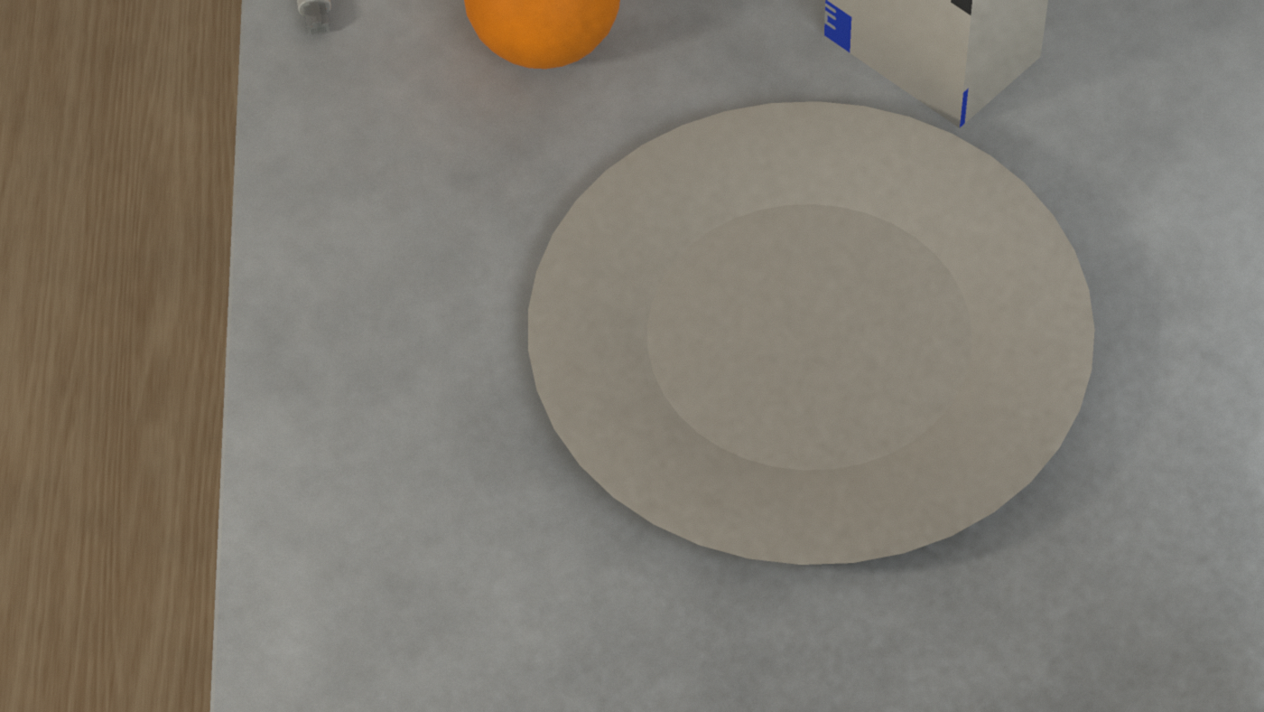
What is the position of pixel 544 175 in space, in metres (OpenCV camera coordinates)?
(-0.044, -0.090, 1.385)

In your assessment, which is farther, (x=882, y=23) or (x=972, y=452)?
(x=882, y=23)

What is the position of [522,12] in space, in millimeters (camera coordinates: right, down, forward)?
(-55, -171, 1370)

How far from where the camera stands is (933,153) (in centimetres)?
136.8

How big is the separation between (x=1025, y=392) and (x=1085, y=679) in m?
0.146

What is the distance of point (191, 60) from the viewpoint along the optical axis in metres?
2.293

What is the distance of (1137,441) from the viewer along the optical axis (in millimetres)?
1284

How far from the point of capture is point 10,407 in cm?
210.2

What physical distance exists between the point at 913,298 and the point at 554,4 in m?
0.231

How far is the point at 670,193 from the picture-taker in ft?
4.469

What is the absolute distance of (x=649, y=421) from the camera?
1.290 metres

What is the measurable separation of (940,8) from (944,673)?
0.331m

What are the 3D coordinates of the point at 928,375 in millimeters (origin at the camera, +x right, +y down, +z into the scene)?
(140, 9, 1304)

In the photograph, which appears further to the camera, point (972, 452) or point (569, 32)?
point (569, 32)

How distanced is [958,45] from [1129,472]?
0.228 m

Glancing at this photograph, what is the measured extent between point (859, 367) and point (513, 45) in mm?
245

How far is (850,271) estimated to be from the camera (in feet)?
4.397

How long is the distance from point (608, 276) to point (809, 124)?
0.135 meters

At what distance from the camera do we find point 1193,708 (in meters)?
1.205

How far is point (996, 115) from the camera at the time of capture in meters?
1.398
